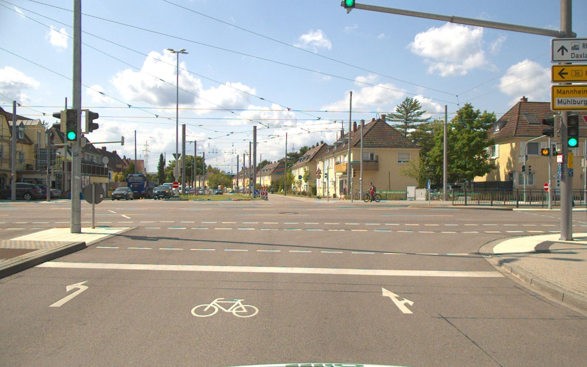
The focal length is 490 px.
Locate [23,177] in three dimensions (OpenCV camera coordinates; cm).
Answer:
(-3193, -29, 5731)

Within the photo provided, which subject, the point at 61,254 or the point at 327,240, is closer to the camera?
the point at 61,254

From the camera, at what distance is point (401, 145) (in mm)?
64021

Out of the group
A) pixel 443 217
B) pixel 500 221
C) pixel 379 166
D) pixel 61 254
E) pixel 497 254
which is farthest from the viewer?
pixel 379 166

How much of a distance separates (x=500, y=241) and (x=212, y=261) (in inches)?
311

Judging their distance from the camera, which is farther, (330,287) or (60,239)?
(60,239)

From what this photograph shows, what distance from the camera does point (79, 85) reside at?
1325cm

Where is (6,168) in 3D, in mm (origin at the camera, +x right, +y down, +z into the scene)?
(-32605, -1297, 55214)

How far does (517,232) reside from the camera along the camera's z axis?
15201 mm

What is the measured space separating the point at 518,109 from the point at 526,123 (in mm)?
2424

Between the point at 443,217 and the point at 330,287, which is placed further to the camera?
the point at 443,217

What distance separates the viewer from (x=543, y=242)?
12.5 m

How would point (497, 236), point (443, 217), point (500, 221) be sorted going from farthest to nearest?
point (443, 217)
point (500, 221)
point (497, 236)

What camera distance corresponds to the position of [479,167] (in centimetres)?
4946

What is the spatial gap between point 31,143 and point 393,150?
4521cm

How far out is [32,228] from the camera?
14.9m

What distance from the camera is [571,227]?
54.2ft

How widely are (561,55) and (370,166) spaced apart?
4946cm

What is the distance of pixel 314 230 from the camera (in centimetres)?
1502

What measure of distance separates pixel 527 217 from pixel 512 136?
31.9 m

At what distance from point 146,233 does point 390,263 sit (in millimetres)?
7278

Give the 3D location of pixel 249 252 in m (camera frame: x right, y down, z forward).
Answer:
(-1.05, 1.46, 10.53)

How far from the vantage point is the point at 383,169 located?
209ft
